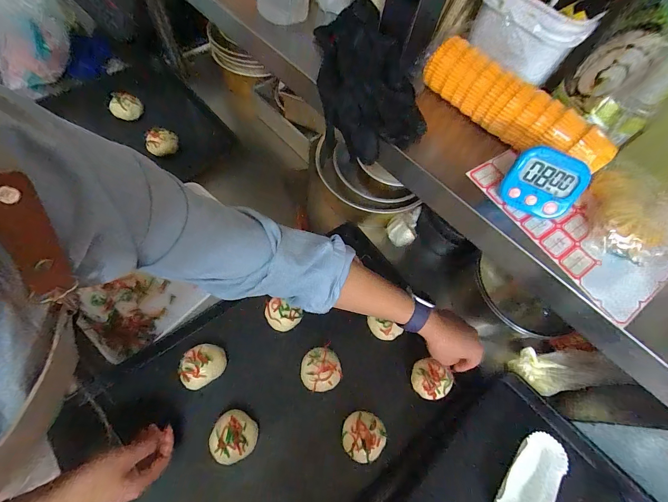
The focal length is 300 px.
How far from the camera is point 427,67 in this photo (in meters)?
0.361

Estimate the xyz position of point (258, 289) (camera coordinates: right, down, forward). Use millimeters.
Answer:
(-81, 42, 322)

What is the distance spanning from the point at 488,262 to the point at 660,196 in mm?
299

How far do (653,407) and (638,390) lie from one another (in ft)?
0.081

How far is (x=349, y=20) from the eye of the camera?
0.393 m

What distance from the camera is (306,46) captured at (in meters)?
0.418

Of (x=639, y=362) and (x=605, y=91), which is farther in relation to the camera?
(x=639, y=362)

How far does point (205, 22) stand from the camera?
694 mm

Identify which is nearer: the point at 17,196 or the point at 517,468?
the point at 17,196

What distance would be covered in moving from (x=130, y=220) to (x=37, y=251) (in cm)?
4.7

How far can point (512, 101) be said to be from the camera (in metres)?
0.321

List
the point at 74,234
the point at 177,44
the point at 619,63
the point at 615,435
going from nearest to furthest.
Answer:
the point at 74,234
the point at 619,63
the point at 615,435
the point at 177,44

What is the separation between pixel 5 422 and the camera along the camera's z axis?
186 millimetres

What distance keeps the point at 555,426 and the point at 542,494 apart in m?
0.100

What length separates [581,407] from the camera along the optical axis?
507mm

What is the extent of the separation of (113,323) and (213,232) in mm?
413

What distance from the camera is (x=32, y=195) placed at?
0.154 m

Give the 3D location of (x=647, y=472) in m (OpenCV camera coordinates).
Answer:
(0.463, 0.326, 0.441)

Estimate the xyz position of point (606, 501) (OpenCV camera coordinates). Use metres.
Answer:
(0.419, 0.384, 0.459)

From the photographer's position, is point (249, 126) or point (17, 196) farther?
point (249, 126)

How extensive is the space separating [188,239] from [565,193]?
14.04 inches

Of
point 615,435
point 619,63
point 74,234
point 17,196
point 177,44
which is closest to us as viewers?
point 17,196

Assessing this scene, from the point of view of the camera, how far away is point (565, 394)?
0.528m
